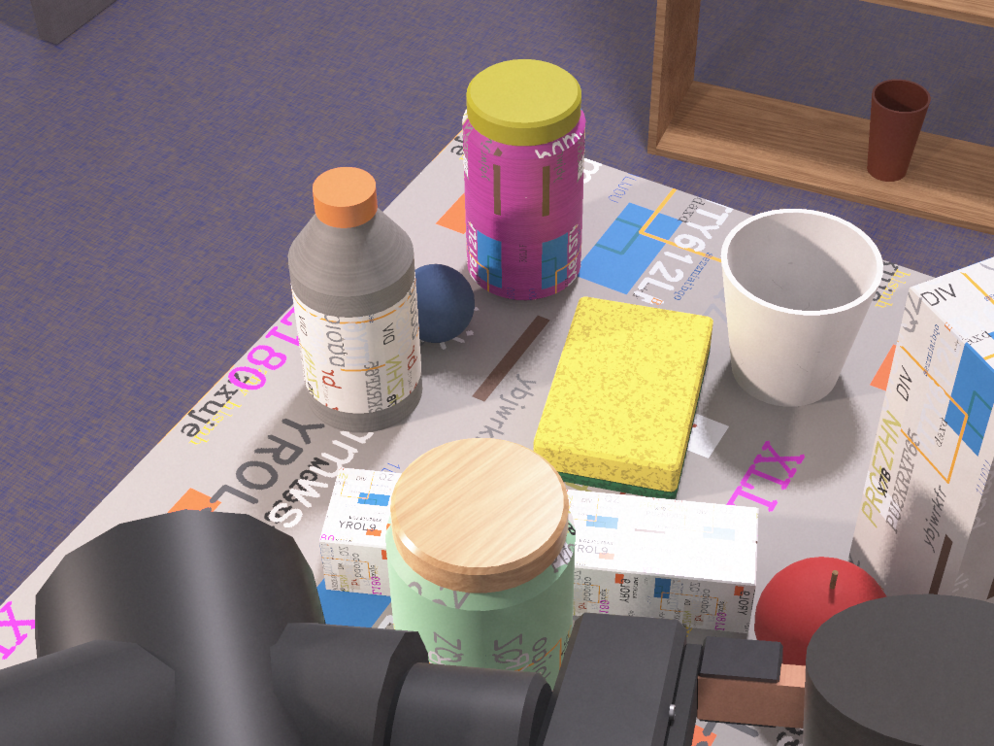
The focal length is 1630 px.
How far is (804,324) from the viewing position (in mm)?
803

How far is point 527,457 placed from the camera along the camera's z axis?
644 millimetres

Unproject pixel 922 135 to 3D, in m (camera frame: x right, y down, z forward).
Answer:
(0.553, -0.309, 2.123)

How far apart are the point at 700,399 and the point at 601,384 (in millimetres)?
61

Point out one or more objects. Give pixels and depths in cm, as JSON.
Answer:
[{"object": "jar", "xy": [483, 557], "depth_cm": 60.9}]

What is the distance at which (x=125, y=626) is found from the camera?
1.673 feet

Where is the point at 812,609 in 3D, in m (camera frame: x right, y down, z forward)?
(0.136, 0.102, 0.702)

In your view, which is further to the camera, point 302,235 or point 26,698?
point 302,235

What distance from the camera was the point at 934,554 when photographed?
2.339 feet

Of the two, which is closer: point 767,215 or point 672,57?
point 767,215

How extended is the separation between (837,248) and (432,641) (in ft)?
1.118

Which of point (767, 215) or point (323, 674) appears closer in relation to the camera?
point (323, 674)

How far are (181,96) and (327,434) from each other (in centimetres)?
147.2

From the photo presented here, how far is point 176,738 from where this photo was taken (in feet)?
1.573

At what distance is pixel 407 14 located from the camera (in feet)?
7.736

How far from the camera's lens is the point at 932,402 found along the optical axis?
67.5cm

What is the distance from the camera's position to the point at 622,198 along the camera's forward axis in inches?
38.69

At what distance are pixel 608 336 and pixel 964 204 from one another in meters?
1.287
